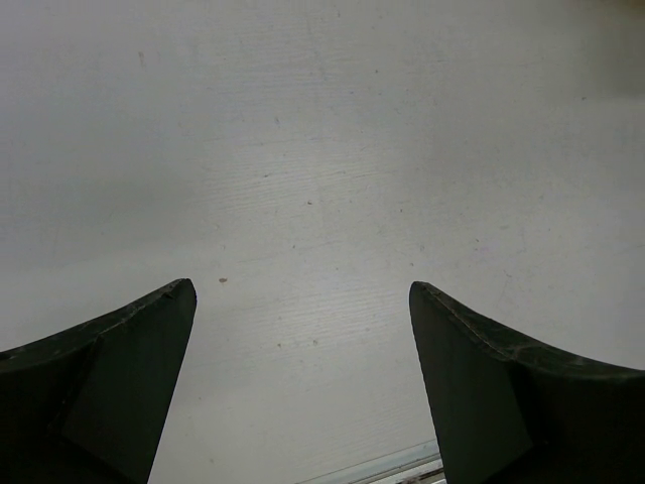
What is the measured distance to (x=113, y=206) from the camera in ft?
1.08

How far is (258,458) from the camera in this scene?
36.6 cm

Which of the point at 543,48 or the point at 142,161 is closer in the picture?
the point at 142,161

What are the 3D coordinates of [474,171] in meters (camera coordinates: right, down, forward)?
(0.168, -0.078, 0.416)

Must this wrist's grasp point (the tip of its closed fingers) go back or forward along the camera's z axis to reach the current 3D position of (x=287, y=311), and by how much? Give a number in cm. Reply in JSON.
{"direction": "forward", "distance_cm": 22.0}

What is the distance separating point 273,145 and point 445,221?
0.628 feet

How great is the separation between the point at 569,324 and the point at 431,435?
0.685 ft

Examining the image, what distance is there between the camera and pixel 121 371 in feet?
0.32

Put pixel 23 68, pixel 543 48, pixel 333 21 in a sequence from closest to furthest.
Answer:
pixel 23 68, pixel 333 21, pixel 543 48

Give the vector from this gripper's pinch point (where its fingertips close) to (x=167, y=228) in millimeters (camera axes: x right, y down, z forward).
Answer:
(-121, -32, 191)

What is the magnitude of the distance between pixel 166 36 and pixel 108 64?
5.4 cm

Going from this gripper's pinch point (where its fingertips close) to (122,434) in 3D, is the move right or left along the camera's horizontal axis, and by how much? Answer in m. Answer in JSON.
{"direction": "left", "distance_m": 0.043}

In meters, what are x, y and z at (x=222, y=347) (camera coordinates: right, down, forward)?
(-0.083, 0.091, 0.355)

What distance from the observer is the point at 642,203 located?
479 mm

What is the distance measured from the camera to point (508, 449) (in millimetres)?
74

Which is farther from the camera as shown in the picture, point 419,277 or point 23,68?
point 419,277

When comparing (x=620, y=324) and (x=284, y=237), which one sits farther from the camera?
(x=620, y=324)

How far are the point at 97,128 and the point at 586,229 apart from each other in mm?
520

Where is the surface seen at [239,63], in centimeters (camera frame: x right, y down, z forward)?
(-6.7, -16.3, 35.1)

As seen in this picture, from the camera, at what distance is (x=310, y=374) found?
0.38m

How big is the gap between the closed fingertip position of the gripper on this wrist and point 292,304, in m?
0.22

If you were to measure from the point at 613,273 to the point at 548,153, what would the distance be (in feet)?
0.56

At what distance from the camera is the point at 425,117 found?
39.9 centimetres

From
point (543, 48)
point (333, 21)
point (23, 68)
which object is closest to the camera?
point (23, 68)

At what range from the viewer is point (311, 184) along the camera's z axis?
1.218ft

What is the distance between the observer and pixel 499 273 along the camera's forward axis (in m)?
0.43

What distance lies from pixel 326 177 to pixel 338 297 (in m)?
0.12
